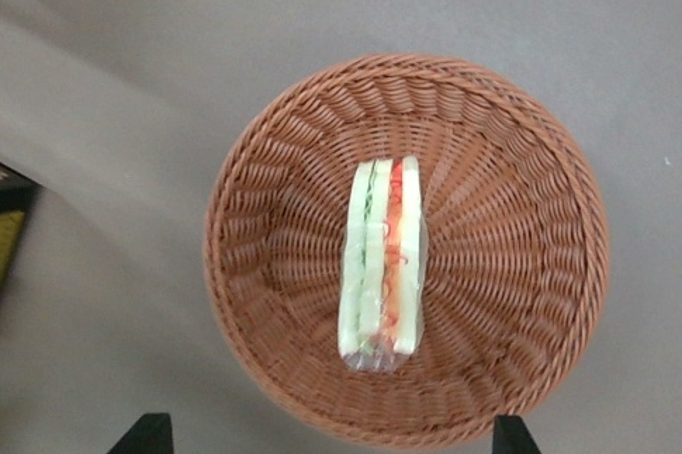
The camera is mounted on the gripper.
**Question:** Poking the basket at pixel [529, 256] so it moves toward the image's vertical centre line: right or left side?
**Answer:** right

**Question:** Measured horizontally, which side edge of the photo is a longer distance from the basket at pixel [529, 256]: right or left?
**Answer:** left

